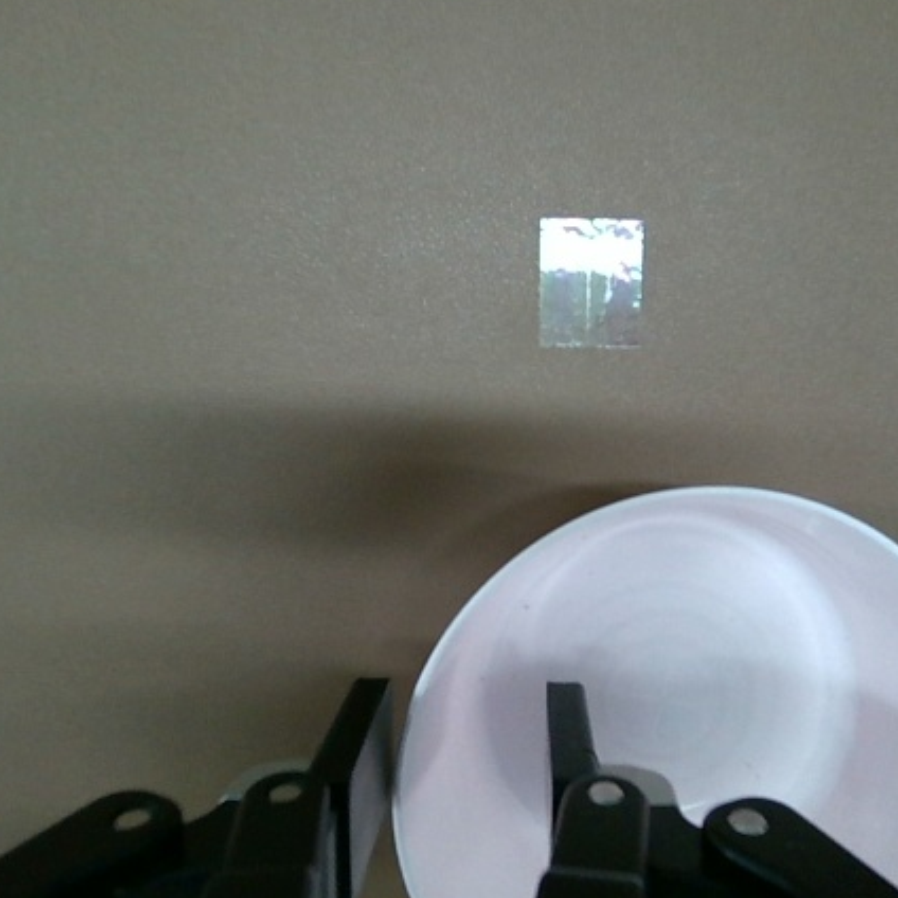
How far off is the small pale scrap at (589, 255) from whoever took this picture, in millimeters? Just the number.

192

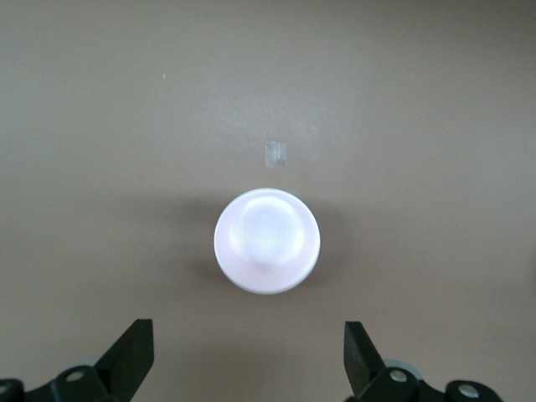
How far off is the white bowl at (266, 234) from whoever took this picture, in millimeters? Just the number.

404

